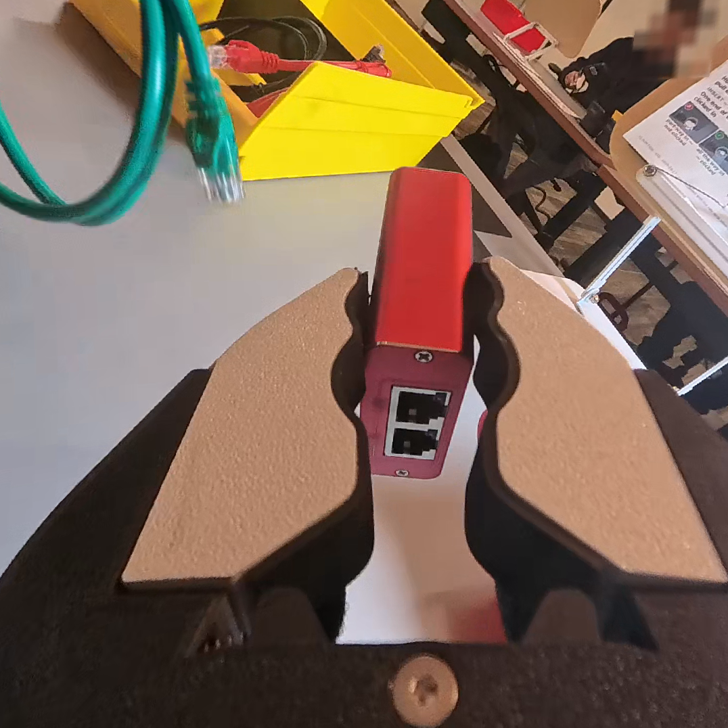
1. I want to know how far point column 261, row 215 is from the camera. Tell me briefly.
About 14.2 inches.
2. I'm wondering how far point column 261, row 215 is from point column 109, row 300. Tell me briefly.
Straight line: 5.3 inches.
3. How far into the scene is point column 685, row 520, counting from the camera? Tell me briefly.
2.6 inches or so.
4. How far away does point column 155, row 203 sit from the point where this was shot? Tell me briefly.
About 12.2 inches.
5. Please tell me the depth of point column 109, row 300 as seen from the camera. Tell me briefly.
About 10.1 inches.
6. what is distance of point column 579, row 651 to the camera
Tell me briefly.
About 2.1 inches.
